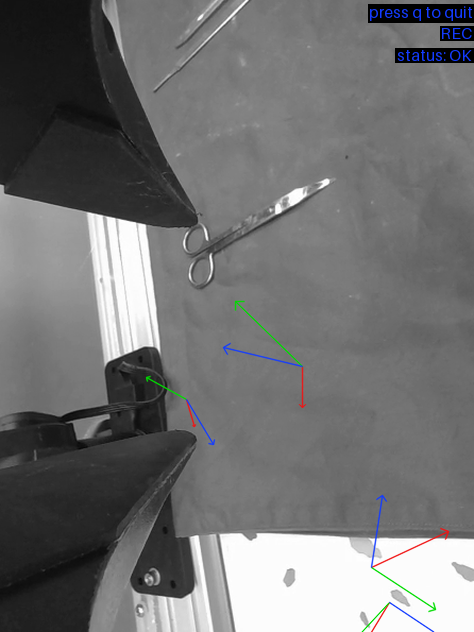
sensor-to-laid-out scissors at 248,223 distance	12 in
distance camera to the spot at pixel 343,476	10 in
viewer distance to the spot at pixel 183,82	14 in
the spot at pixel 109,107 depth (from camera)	3 in
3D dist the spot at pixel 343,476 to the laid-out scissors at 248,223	7 in
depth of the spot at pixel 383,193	10 in
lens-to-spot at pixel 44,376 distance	19 in
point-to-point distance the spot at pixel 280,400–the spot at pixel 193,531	5 in
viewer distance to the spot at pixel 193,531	12 in
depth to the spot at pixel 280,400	11 in
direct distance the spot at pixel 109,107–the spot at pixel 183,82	13 in
